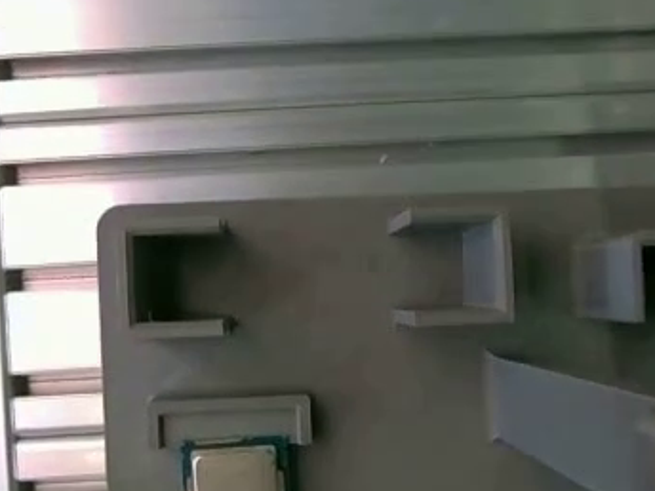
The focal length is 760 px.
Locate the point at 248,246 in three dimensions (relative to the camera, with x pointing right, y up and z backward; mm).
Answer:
(-29, 0, -276)

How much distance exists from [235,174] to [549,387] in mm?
135

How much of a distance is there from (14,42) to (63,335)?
11.2 cm

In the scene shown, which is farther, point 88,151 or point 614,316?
point 88,151

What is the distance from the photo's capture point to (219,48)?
287mm

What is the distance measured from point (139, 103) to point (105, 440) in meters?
0.126

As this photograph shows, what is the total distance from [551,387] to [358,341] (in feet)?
0.251

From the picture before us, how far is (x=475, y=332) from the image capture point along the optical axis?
0.925ft

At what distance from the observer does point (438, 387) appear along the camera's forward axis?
0.280m

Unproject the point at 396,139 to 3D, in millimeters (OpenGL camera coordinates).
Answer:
(26, 40, -291)

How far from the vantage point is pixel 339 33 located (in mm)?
291

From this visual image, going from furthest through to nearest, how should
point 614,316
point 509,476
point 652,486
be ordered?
1. point 509,476
2. point 614,316
3. point 652,486

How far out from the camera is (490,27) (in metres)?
0.296

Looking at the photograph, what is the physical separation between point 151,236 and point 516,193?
0.136 m

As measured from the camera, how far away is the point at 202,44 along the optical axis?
28.5 centimetres

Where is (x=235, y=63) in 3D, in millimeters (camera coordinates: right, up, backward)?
(-35, 69, -288)

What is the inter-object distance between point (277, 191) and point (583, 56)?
129mm

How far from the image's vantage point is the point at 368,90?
0.291 meters

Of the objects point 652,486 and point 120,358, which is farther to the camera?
point 120,358

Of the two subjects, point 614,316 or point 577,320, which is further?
point 577,320

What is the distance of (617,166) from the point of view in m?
0.297

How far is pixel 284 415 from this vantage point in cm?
26.4

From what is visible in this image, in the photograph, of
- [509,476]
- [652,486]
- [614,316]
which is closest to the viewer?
[652,486]
